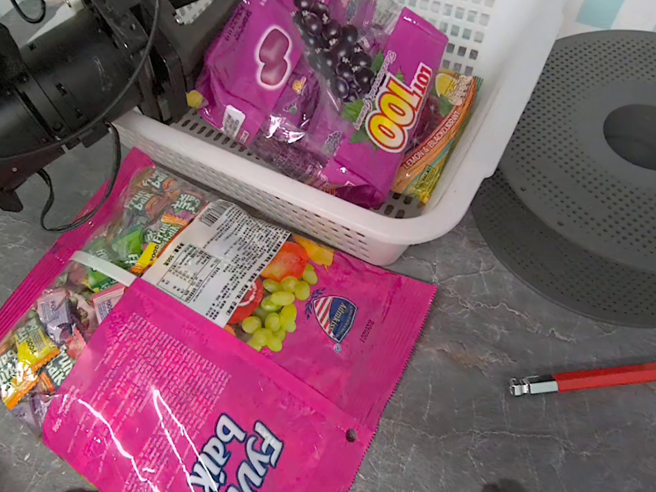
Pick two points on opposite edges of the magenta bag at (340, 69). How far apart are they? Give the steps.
True size ≈ 14.1 cm
Opposite edges: (233, 16), (422, 109)
Size in pixels = √((422 − 233)² + (109 − 16)²) = 211 px
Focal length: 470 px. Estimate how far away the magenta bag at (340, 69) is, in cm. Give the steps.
Depth = focal length × true size / size in pixels = 470 × 14.1 / 211 = 31.4 cm
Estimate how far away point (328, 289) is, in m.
0.328
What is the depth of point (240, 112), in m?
0.310
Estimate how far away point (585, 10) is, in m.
0.430
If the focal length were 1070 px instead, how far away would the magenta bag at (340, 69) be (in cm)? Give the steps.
Depth = focal length × true size / size in pixels = 1070 × 14.1 / 211 = 71.5 cm
